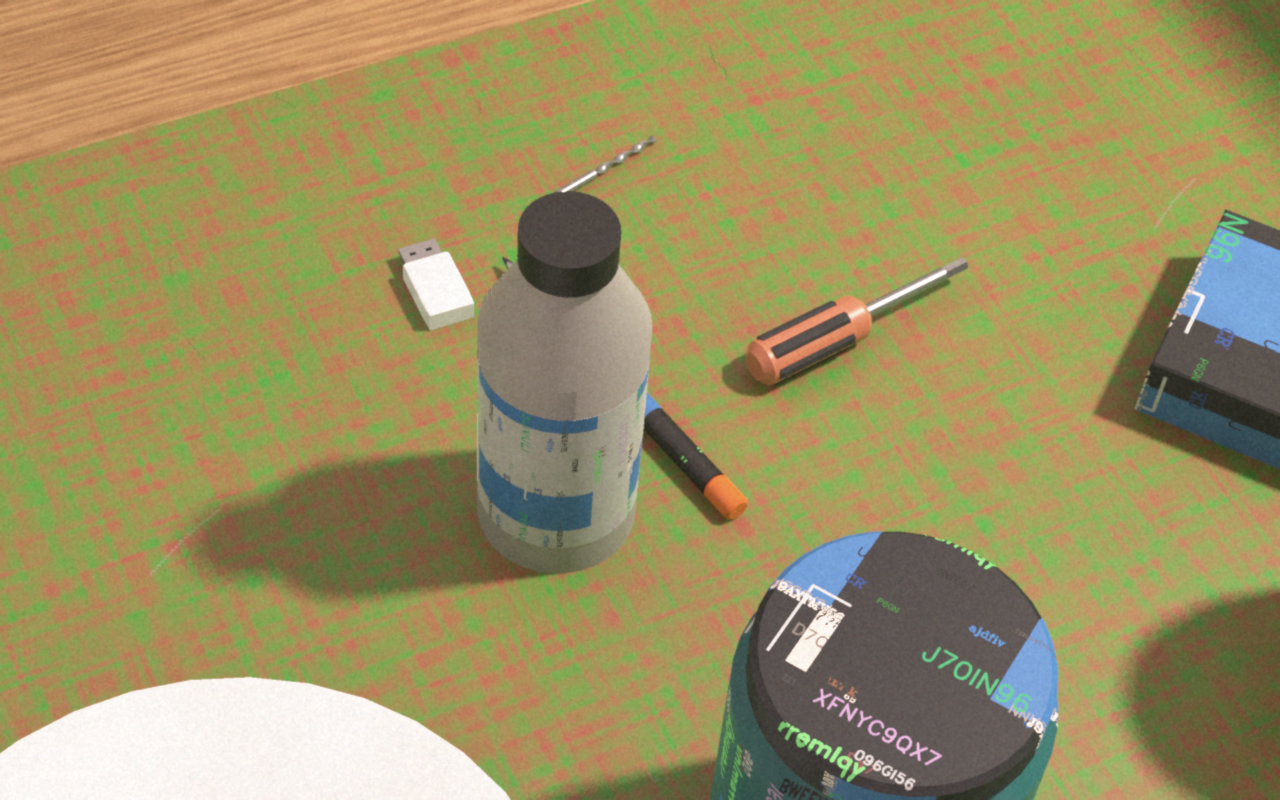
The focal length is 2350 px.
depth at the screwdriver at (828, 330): 32.4 inches
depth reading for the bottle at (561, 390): 27.5 inches
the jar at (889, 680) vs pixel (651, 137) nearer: the jar at (889, 680)
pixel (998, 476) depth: 31.9 inches
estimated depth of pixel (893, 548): 25.2 inches
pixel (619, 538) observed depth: 30.6 inches
